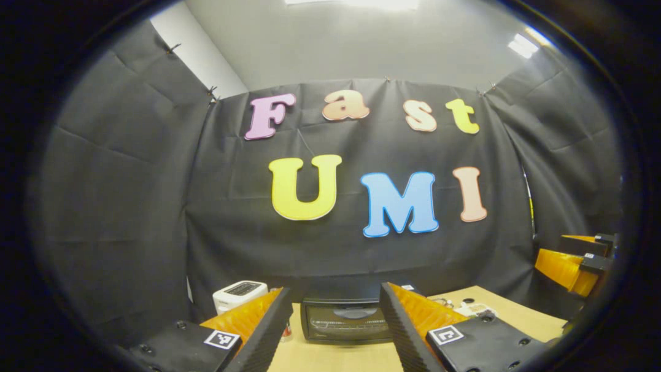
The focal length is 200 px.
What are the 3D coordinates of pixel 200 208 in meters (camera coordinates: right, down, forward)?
(-0.695, 0.122, 0.878)

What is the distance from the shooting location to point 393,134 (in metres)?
1.03

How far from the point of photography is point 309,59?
7.152ft

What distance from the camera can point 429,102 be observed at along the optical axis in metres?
1.12

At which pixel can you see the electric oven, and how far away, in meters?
[346,320], 0.415 meters

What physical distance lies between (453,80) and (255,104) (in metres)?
2.52

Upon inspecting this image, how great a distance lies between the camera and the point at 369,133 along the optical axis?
1.04 m

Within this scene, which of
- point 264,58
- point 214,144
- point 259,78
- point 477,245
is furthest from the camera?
point 259,78

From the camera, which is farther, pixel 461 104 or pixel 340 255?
pixel 461 104

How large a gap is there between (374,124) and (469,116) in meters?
0.77

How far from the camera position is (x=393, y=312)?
0.10 m

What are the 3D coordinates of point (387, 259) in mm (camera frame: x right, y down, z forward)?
(262, 376, 811)

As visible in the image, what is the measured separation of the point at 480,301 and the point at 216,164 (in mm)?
1529

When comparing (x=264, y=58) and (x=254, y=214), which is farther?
(x=264, y=58)

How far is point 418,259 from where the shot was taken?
2.615 feet

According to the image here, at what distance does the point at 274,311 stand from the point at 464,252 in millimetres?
1047

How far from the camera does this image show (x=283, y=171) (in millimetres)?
969

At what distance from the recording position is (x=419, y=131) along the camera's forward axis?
1.03 metres
